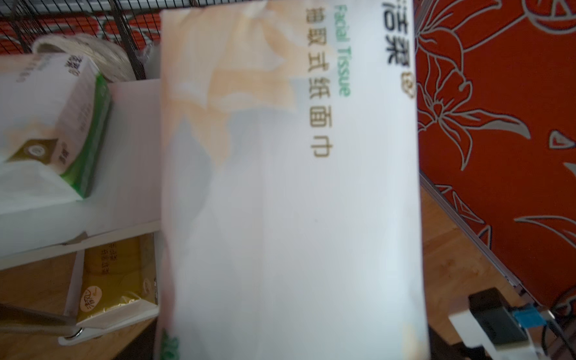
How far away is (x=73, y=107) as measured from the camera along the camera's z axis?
0.588 feet

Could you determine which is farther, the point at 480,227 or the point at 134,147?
the point at 480,227

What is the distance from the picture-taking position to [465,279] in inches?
20.67

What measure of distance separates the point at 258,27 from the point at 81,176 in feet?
0.65

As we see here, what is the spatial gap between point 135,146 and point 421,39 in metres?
0.78

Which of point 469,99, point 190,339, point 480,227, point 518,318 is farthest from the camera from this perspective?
point 480,227

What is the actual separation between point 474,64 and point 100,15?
2.599 feet

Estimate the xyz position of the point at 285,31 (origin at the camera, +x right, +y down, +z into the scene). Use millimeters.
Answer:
(-1, -39, 61)

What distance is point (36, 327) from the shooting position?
287 mm

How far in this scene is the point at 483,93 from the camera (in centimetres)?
54.3

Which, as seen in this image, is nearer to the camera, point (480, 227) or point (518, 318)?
point (518, 318)

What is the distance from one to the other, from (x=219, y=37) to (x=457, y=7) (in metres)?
0.74

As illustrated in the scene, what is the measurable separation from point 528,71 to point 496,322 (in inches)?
20.79

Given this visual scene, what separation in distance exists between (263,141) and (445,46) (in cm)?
75.6

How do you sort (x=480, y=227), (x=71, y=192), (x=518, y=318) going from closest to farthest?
1. (x=71, y=192)
2. (x=518, y=318)
3. (x=480, y=227)

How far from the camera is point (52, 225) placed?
0.17 meters

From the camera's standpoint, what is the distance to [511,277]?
0.57 meters

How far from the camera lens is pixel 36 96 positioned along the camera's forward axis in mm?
164

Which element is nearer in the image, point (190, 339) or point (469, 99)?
point (190, 339)

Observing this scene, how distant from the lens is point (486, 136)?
56.5 cm

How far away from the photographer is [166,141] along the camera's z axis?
0.06 metres

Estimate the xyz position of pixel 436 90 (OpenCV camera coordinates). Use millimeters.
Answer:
(439, -249, 647)

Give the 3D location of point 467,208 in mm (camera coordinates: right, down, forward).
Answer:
(542, 80, 664)
